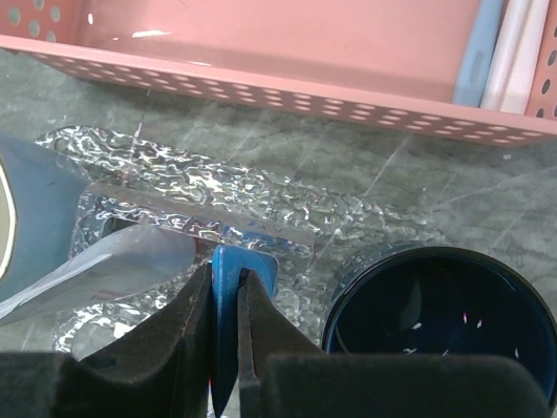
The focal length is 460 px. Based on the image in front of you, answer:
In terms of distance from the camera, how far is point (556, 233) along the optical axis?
263 mm

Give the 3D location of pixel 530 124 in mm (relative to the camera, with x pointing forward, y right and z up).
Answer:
(182, 96, 32)

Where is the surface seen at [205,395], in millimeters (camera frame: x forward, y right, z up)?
(115, -19, -48)

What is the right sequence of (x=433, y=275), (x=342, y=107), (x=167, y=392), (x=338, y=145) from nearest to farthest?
(x=167, y=392) → (x=342, y=107) → (x=433, y=275) → (x=338, y=145)

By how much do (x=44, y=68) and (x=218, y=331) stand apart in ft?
0.796

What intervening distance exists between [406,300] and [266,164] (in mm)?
110

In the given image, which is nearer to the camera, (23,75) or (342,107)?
(342,107)

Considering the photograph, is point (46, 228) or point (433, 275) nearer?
point (46, 228)

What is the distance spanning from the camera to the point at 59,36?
25.7 cm

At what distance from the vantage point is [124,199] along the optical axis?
0.254m

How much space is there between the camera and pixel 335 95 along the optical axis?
0.609ft

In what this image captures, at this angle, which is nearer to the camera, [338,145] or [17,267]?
[17,267]

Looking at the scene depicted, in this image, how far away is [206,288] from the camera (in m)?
0.122

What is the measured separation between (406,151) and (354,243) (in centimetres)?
6.0

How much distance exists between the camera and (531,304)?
17.6 cm

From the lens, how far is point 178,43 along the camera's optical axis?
271 mm

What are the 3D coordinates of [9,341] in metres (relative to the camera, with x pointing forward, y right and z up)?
(0.277, -0.172, -0.085)

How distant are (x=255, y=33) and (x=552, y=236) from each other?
8.02 inches

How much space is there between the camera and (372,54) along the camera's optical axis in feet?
0.871

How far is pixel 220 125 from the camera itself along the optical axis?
0.891ft

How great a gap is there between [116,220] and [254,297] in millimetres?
153

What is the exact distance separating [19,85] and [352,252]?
23.2cm

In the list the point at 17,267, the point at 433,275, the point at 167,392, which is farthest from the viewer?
the point at 433,275
